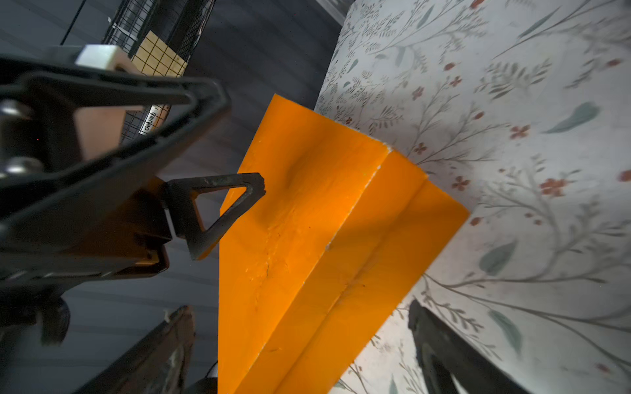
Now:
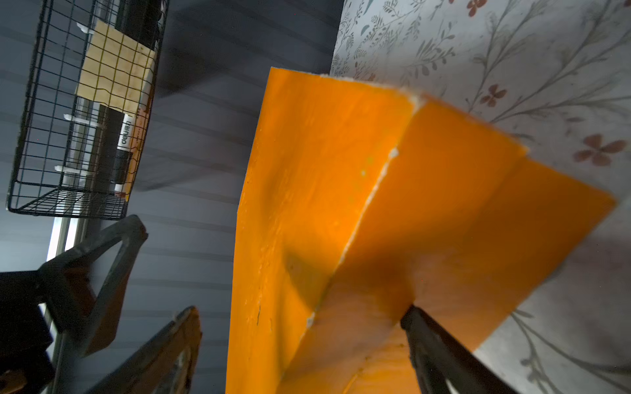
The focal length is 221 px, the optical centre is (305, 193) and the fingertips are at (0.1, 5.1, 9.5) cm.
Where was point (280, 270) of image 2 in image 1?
[293, 236]
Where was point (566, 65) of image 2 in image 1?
[452, 140]
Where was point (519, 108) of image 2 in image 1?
[431, 158]
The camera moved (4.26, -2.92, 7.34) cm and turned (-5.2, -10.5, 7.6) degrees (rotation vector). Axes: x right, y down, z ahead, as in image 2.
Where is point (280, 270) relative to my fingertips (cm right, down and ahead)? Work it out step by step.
In image 1: (293, 236)
Lens distortion: small
Without the rotation = (293, 236) rotated by (5.2, 10.5, -7.6) degrees = (338, 214)
Disparity in x = 338 - 280 = 58 px
Pixels from centre = 338 - 305 = 33 px
Depth = (focal length × move right - pixels from centre × move ahead) / disparity = (221 × 4.26 - 33 × 7.34) / 58 = (941.46 - 242.22) / 58 = 699.24 / 58 = 12.1 cm
Right of the camera ≈ -1.4 cm
Down from the camera ≈ 4.0 cm
From the fingertips = (right, down, depth) - fingertips = (-1.4, 4.0, 12.1) - (0.1, 5.1, 9.5) = (-1.5, -1.1, 2.6) cm
Between the fingers? no
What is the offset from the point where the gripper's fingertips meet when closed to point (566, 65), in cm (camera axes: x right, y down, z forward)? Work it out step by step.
In image 1: (452, 140)
Lens distortion: small
Without the rotation = (452, 140) rotated by (5.2, 10.5, -7.6) degrees = (514, 82)
Disparity in x = 514 - 566 = -52 px
Pixels from centre = 514 - 305 = 209 px
Depth = (focal length × move right - pixels from centre × move ahead) / disparity = (221 × 4.26 - 209 × 7.34) / (-52) = (941.46 - 1534.06) / (-52) = -592.6 / (-52) = 11.4 cm
Right of the camera ≈ 13.5 cm
Down from the camera ≈ -6.2 cm
From the fingertips = (right, down, depth) - fingertips = (13.5, -6.2, 11.4) - (0.1, 5.1, 9.5) = (13.4, -11.3, 1.9) cm
Between the fingers? no
